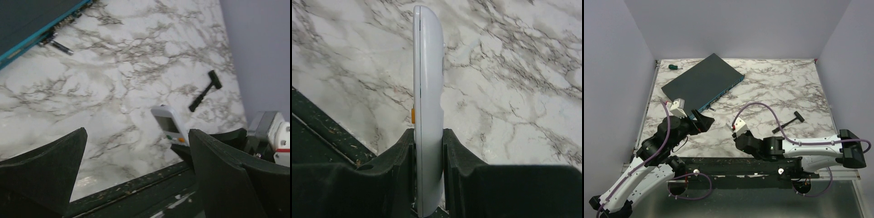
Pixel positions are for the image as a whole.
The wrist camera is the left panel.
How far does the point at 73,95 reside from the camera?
346 mm

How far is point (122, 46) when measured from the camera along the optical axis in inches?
17.24

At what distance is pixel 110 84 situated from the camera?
0.398 metres

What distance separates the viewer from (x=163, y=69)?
0.511 m

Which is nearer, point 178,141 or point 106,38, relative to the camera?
point 178,141

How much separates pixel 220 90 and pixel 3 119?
0.656 meters

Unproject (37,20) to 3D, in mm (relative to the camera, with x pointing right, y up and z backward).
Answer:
(-180, 149, -290)

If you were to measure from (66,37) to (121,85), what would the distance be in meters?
0.151

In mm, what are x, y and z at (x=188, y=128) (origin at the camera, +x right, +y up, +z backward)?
(125, -51, -527)

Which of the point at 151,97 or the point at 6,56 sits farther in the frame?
the point at 151,97

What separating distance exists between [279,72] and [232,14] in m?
0.339

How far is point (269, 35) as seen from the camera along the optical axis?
2.284 feet

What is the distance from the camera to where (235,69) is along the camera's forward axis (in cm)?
78.5

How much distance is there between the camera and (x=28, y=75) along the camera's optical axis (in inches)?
12.04

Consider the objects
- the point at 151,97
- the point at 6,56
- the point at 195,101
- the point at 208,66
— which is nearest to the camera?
the point at 6,56

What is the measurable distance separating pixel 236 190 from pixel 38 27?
349 mm

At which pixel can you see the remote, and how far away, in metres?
[169,125], 0.290 metres

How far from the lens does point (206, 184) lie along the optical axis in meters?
0.117
